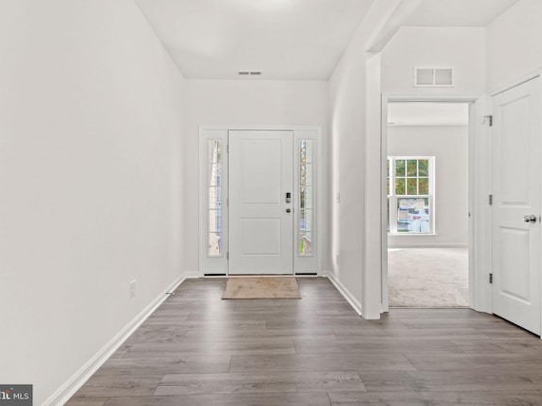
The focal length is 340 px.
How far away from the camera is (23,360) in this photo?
154 cm

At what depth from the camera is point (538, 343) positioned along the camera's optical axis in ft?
8.39

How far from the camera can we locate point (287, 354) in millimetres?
2385

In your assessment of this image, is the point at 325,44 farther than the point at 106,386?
Yes

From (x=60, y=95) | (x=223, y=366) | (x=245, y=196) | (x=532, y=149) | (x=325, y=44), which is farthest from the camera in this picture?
(x=245, y=196)

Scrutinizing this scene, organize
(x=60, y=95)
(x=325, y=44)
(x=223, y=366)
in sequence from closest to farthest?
(x=60, y=95)
(x=223, y=366)
(x=325, y=44)

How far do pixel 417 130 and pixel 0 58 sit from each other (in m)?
8.12

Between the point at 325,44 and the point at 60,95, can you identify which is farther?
the point at 325,44

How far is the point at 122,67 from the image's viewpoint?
104 inches

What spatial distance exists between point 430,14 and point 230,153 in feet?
9.38

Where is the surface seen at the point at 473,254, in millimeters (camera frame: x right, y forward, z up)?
(2008, 3405, -509)

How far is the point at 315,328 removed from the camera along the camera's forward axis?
9.41ft

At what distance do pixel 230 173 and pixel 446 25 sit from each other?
120 inches

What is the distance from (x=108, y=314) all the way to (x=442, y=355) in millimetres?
2330

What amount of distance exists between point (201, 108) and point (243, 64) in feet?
3.06

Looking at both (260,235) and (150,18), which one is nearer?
(150,18)

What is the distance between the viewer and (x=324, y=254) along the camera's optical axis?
491cm

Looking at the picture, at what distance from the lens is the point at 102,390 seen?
6.35 ft

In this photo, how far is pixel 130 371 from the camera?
2.15 m

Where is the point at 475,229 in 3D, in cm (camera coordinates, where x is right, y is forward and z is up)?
(200, 337, -26)

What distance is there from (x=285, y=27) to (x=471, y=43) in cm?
183

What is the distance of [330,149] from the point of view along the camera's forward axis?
4804 millimetres

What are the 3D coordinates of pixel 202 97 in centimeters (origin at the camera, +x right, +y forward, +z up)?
(-96, 484, 149)
